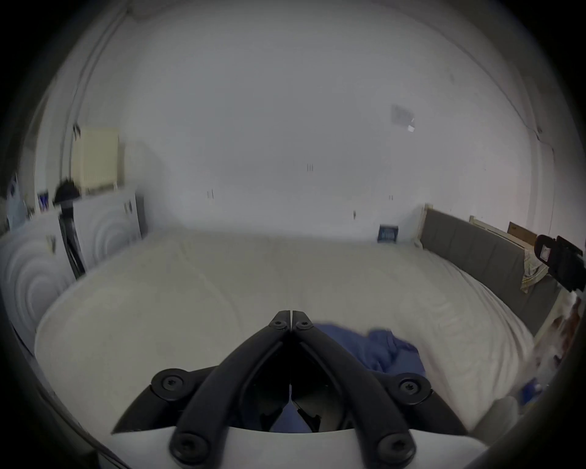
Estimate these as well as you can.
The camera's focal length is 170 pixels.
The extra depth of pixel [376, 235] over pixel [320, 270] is 46.9 cm.
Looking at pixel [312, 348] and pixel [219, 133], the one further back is pixel [219, 133].
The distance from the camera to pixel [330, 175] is 104.1 cm.
